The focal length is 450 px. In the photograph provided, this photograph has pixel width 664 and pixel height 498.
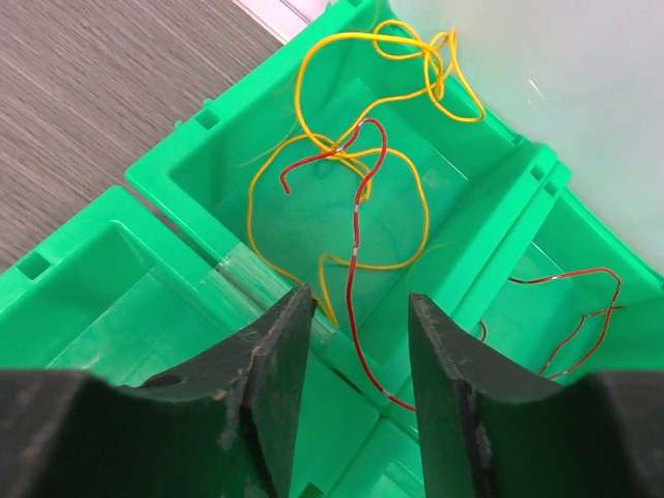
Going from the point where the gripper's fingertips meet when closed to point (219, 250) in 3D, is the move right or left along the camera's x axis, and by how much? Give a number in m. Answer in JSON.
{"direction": "left", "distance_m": 0.046}

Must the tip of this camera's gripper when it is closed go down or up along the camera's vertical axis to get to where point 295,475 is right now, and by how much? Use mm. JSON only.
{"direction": "down", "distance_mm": 57}

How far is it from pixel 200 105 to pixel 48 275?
0.463ft

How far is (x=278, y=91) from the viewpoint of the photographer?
7.30 inches

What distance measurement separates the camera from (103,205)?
0.151 m

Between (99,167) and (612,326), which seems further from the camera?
(612,326)

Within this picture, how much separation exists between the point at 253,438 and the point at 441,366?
0.118 feet

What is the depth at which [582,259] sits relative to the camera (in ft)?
0.868

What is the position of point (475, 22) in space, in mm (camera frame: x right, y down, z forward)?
(75, -118, 228)

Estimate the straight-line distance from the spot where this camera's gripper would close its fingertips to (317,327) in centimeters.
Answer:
1.8

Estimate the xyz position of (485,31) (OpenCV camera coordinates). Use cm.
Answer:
(8.0, -11.4, 22.8)

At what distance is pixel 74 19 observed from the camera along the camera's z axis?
9.74 inches

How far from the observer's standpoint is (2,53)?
234mm

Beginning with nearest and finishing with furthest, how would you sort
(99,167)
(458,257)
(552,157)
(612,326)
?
(458,257) < (552,157) < (99,167) < (612,326)

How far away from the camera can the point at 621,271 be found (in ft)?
0.828

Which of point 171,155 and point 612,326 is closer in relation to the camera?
point 171,155

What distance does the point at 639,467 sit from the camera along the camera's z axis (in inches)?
1.14

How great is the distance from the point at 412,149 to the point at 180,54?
5.66 inches

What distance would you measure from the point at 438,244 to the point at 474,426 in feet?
0.581

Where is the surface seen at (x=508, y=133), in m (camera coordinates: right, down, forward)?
(0.100, -0.065, 0.245)

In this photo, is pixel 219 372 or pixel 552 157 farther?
pixel 552 157

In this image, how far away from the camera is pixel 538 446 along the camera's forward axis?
45 mm

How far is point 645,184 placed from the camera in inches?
9.23

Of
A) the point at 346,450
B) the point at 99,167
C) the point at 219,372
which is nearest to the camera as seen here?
the point at 219,372

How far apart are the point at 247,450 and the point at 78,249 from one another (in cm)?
10.5

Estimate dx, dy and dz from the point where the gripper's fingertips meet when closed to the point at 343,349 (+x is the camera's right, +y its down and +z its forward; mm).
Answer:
(-4, 18, 8)

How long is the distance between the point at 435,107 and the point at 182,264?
17.2cm
